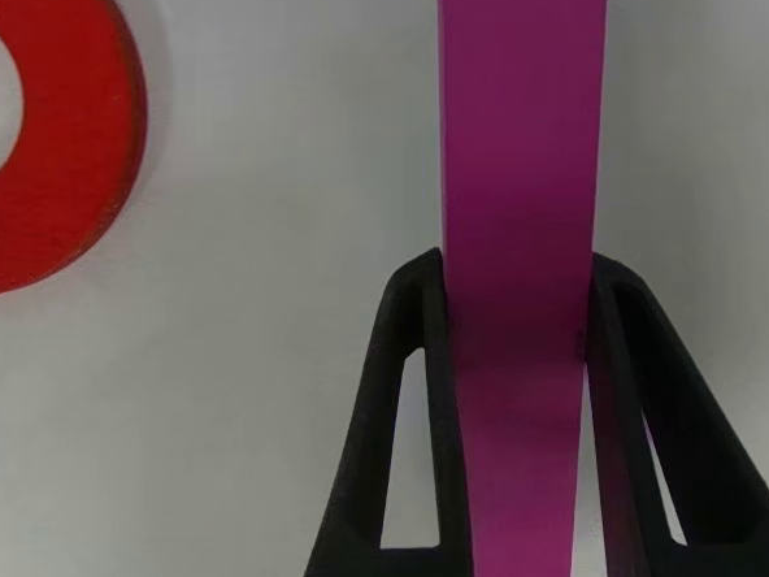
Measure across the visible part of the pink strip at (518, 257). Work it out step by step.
Physical span ≈ 2.0 cm
Edge pixels: (443, 257), (591, 257)
Span in the image = 591 - 443 = 148 px
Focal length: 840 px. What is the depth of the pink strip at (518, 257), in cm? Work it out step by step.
Depth = focal length × physical span / span in the image = 840 × 2.0 / 148 = 11.4 cm
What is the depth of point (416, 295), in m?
0.118
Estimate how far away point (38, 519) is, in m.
0.160
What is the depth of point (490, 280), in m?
0.116
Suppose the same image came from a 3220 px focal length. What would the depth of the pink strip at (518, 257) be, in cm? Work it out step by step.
Depth = focal length × physical span / span in the image = 3220 × 2.0 / 148 = 43.5 cm
